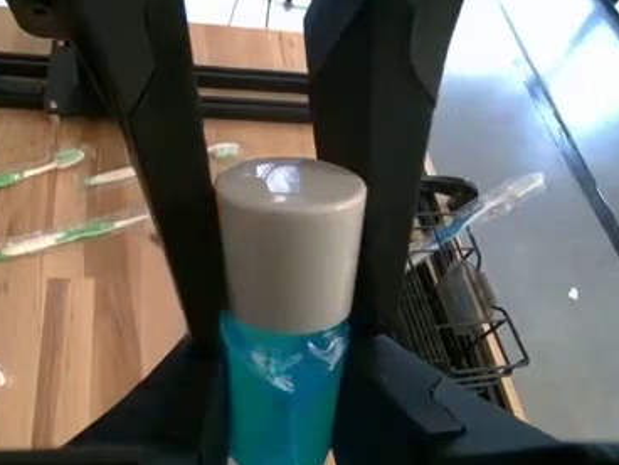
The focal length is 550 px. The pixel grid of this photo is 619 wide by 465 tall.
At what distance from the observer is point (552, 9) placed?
295.7 cm

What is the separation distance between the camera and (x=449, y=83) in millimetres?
2378

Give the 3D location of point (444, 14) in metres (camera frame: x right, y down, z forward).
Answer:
(0.021, -0.034, 0.089)

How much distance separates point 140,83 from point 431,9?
4.7 cm

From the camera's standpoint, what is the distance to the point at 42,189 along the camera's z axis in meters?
0.540

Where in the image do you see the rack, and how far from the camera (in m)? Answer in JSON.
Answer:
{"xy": [458, 312], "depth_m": 0.526}

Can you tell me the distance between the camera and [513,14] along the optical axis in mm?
2842

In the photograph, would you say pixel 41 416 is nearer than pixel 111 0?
No

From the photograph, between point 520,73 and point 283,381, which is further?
point 520,73

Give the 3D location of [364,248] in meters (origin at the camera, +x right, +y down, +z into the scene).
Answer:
(0.008, 0.003, 0.090)

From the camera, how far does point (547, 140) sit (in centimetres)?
232.2

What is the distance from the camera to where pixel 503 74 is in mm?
2516

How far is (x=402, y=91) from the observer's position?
0.089 meters

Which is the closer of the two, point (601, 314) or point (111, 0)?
point (111, 0)

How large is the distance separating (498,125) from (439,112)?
24.8cm

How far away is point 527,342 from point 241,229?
1.784 metres

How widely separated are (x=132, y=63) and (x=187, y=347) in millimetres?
44

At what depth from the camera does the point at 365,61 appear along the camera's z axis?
9.0 cm
